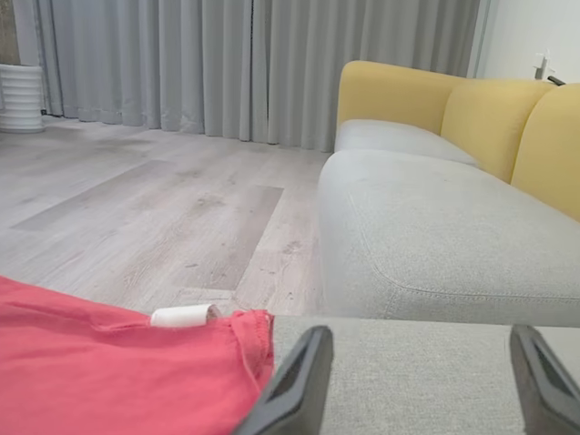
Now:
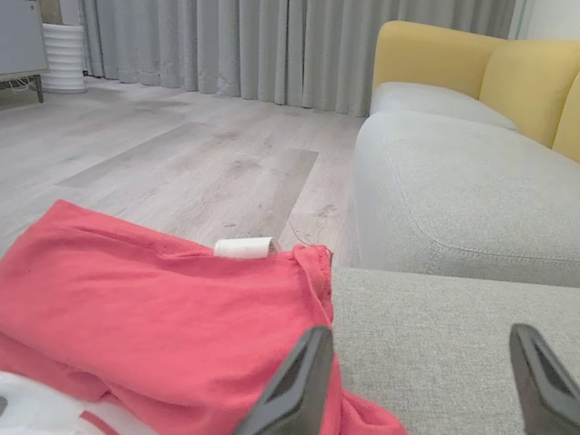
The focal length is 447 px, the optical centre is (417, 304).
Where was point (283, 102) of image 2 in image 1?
[248, 138]
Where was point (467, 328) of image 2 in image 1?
[416, 378]
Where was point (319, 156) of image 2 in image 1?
[284, 191]
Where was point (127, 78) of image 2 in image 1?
[87, 117]
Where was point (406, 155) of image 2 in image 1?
[366, 194]
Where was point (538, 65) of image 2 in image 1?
[495, 102]
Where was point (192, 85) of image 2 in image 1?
[155, 123]
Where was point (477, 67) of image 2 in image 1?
[437, 105]
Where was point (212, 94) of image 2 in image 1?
[175, 131]
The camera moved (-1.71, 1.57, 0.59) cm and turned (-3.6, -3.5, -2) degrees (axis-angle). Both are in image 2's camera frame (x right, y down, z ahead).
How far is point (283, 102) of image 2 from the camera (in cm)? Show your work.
Same point in image 1: (248, 138)
Lens distortion: small
With the camera's turn undone = (248, 138) rotated by (3.6, 3.5, 2) degrees = (281, 104)
Disparity in x = 281 - 283 = -2 px, too small to triangulate
Estimated depth ≈ 323.6 cm
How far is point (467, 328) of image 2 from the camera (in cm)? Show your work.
Same point in image 1: (416, 378)
Lens distortion: small
With the camera's turn undone = (416, 378) rotated by (3.6, 3.5, 2) degrees = (441, 350)
Disparity in x = 441 - 467 = -26 px
Pixels from centre = 441 - 417 = 24 px
Depth = (focal length * move right - pixels from centre * move ahead) / disparity = (447 * (-1.71) - 24 * 0.59) / (-26) = (-764.37 - 14.16) / (-26) = -778.53 / (-26) = 29.9 cm
